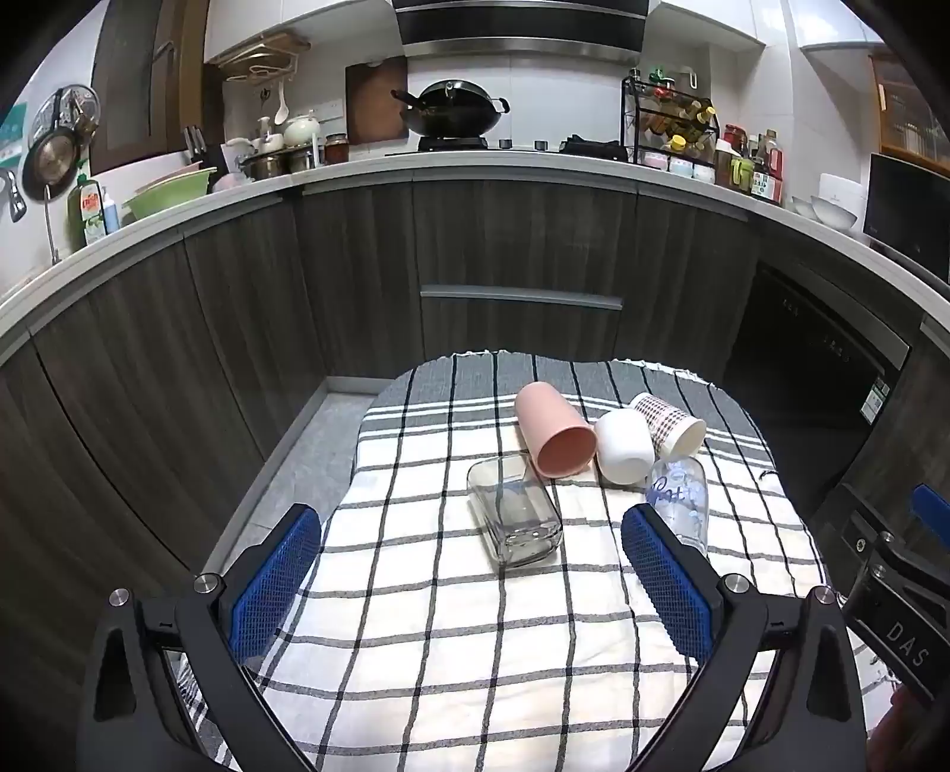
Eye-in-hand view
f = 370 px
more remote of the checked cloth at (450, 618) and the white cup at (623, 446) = white cup
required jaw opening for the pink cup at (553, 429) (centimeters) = 6.8
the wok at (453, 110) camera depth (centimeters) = 82.0
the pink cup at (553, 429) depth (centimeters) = 36.4
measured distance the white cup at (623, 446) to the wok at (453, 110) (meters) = 1.040
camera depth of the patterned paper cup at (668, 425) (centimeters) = 38.1
